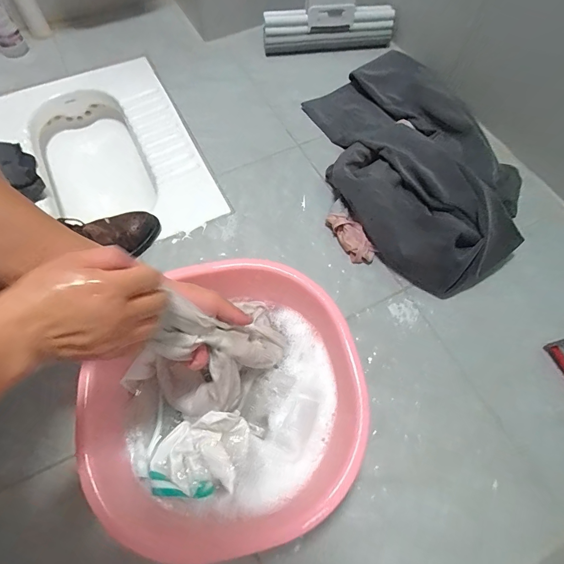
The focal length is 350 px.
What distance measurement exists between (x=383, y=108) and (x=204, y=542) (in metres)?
0.877

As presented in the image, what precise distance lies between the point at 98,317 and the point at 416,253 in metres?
0.484

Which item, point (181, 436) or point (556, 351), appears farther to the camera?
point (556, 351)

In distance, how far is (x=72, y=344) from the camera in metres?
0.285

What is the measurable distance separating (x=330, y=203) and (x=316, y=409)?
0.423 meters

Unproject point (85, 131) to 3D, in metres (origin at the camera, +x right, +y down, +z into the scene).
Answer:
(-0.522, -0.401, 0.937)

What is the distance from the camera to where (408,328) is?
602mm

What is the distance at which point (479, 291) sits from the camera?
0.621 metres

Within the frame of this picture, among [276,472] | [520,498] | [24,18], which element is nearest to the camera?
[276,472]

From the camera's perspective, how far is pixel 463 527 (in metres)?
0.466

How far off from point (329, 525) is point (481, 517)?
203 millimetres

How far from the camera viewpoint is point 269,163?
76.9 cm

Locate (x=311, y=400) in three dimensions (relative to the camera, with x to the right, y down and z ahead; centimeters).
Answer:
(3.9, 15.8, 47.0)

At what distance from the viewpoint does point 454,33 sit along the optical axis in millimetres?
768

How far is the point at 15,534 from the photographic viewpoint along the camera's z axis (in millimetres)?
466

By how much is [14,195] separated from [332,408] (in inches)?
16.65

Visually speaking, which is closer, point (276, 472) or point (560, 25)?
point (276, 472)

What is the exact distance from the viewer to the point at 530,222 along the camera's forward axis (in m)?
0.682

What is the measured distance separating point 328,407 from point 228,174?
514mm

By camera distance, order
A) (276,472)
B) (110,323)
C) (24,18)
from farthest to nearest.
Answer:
(24,18) → (276,472) → (110,323)

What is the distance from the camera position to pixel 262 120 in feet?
2.763

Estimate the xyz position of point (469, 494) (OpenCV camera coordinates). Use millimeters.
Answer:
(258, 293, 487)

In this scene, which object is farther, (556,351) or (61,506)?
(556,351)
